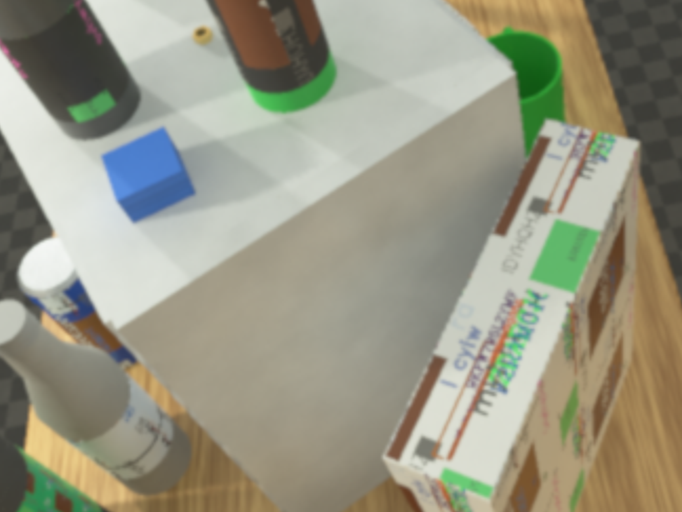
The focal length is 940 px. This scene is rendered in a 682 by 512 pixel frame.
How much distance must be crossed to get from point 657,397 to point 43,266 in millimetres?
469

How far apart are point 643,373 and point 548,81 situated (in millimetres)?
265

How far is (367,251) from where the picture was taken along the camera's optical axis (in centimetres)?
49.3

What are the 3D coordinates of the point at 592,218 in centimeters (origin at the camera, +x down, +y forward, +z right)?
(-1.9, 47.2, 12.9)

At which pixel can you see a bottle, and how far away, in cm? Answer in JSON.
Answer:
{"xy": [38, 20], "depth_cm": 43.4}

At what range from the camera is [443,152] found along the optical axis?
46.9cm

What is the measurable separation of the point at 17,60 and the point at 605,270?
0.317 meters

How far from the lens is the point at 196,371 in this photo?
0.486m

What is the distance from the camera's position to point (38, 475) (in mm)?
625

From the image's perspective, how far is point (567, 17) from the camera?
2.988 feet

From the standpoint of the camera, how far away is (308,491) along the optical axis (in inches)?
25.60

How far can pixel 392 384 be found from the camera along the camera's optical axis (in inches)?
24.02

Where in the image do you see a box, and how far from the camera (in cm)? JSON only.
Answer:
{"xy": [527, 371], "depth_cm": 43.7}

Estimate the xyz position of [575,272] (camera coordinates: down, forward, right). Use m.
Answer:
(0.008, 0.458, 0.116)

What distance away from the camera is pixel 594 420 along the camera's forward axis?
0.624 metres

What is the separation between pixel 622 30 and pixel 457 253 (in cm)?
137.3
